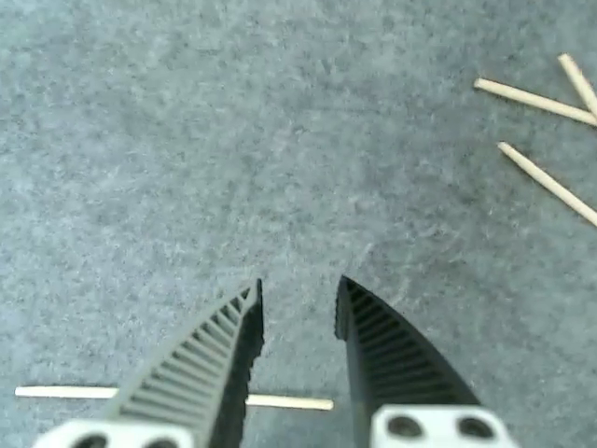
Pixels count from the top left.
> Estimate the distance between the camera and the lone chopstick @ column 281, row 402. [cm] Just the number.
26.3
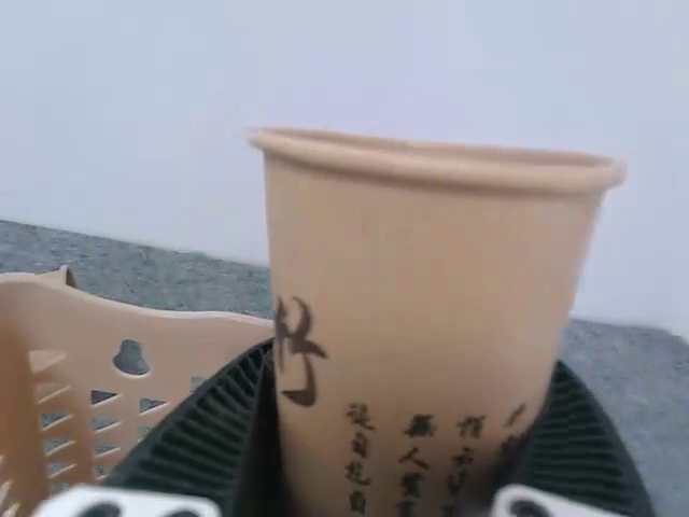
> Estimate the distance between the camera and the spot at column 201, row 16. [cm] Just the number.
30.0
